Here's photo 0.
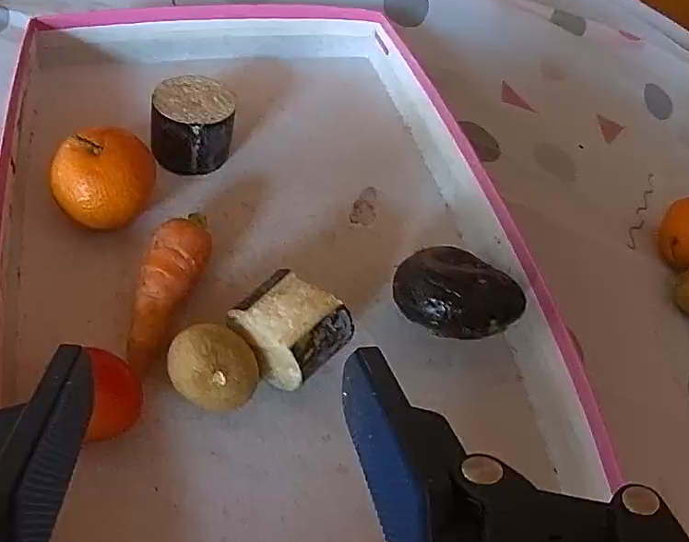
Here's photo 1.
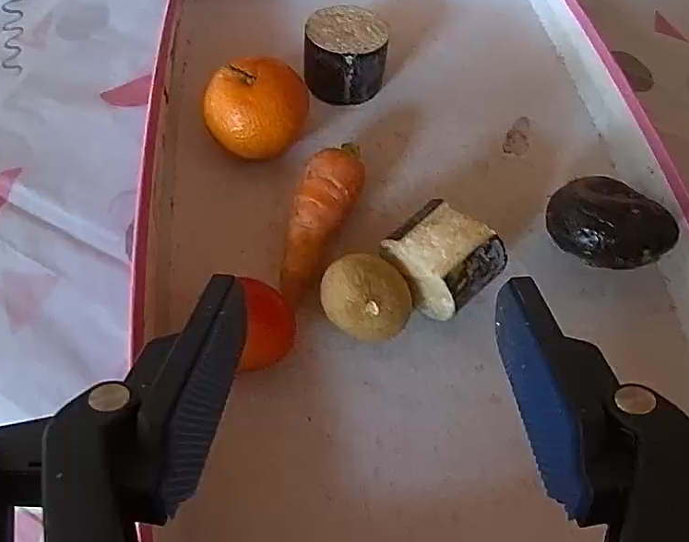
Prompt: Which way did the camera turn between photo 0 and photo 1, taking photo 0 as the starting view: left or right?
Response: left

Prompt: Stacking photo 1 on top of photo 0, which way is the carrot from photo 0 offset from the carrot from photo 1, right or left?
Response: left

